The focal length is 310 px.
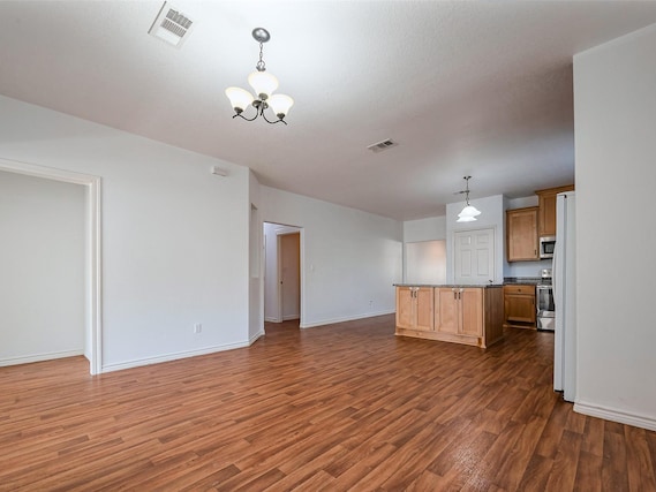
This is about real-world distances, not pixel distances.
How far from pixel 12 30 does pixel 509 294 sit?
7.96m

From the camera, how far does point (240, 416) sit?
2452 mm

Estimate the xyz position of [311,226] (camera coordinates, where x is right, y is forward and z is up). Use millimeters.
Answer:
(-356, 6900, 441)

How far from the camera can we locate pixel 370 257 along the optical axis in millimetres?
8422

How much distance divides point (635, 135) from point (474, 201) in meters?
5.09

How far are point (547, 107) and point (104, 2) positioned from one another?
12.6 feet

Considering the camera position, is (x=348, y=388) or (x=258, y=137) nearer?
(x=348, y=388)

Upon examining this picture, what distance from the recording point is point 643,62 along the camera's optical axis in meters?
2.17

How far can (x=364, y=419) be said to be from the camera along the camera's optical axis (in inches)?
92.8

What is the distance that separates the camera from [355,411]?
2.50 meters

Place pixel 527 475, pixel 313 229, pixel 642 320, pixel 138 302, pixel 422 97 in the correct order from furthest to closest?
pixel 313 229
pixel 138 302
pixel 422 97
pixel 642 320
pixel 527 475

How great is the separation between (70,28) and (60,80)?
0.85 metres

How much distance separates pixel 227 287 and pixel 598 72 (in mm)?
4745

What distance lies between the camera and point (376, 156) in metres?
4.46

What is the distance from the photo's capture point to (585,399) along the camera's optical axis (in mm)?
2362

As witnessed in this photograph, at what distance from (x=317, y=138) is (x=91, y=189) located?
273 cm

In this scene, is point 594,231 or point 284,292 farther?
point 284,292

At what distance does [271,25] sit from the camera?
209 centimetres

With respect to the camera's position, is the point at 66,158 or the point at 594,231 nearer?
the point at 594,231

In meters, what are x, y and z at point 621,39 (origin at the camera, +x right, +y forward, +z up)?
(2.18, 2.24, 1.53)

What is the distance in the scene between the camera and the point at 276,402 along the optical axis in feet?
8.85

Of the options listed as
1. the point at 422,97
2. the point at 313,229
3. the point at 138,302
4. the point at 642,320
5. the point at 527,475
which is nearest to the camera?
the point at 527,475

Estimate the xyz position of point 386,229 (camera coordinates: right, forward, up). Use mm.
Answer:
(1753, 9054, 479)
